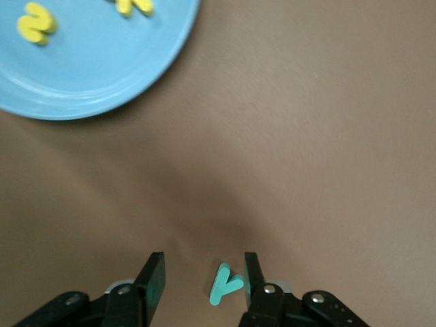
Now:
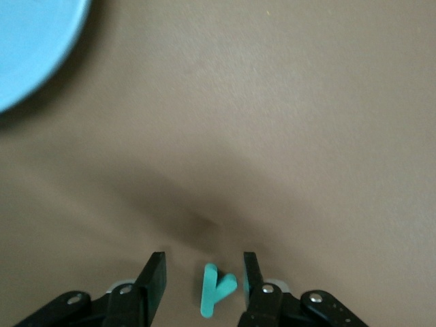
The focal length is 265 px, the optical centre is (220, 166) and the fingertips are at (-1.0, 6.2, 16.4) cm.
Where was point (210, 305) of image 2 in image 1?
[218, 296]
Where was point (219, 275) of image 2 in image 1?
[231, 272]
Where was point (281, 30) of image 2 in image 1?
[322, 90]
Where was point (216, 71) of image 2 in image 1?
[264, 112]
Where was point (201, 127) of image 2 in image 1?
[242, 154]
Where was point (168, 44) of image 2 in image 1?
[230, 83]
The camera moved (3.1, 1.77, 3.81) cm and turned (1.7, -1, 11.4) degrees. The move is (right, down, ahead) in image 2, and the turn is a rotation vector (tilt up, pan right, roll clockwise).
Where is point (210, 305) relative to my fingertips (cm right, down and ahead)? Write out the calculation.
Same point in image 1: (218, 296)
Lens distortion: small
With the camera's turn undone = (218, 296) rotated by (-1.7, 1, -11.4) degrees = (250, 303)
Shift in x = 250 - 210 = 40 px
Pixels from centre = 250 - 220 = 30 px
Depth = (focal length * move right - pixels from centre * move ahead) / shift = (265 * 3.1 - 30 * 3.81) / 40 = (821.5 - 114.3) / 40 = 707.2 / 40 = 17.7 cm
Right of the camera = (x - centre x) * depth / focal length = (210 - 220) * 17.7 / 265 = -0.7 cm
Down from the camera = (y - centre y) * depth / focal length = (305 - 166) * 17.7 / 265 = 9.3 cm
From the fingertips = (right, down, depth) - fingertips = (-0.7, 9.3, 17.7) - (-1.0, 6.2, 16.4) = (0.3, 3.1, 1.3) cm
If I closed now, would that point be between the fingertips? no
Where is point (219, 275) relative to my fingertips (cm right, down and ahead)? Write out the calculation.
Same point in image 1: (231, 272)
Lens distortion: small
With the camera's turn undone = (231, 272) rotated by (-1.7, 1, -11.4) degrees = (258, 277)
Shift in x = 258 - 219 = 39 px
Pixels from centre = 258 - 220 = 38 px
Depth = (focal length * move right - pixels from centre * move ahead) / shift = (265 * 3.1 - 38 * 3.81) / 39 = (821.5 - 144.78) / 39 = 676.72 / 39 = 17.4 cm
Right of the camera = (x - centre x) * depth / focal length = (219 - 220) * 17.4 / 265 = -0.1 cm
Down from the camera = (y - centre y) * depth / focal length = (275 - 166) * 17.4 / 265 = 7.2 cm
From the fingertips = (right, down, depth) - fingertips = (-0.1, 7.2, 17.4) - (-1.0, 6.2, 16.4) = (0.9, 1.0, 1.0) cm
If I closed now, would that point be between the fingertips? maybe
